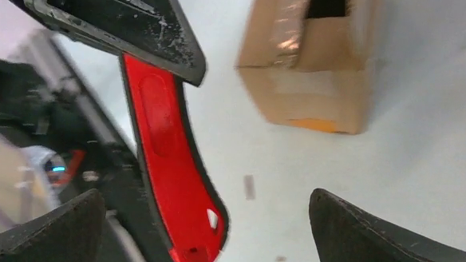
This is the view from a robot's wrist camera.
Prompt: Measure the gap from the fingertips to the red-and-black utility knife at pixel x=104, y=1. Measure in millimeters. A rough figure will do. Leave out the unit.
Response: 101

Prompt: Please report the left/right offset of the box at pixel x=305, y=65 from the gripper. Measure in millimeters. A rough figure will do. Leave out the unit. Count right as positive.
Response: 71

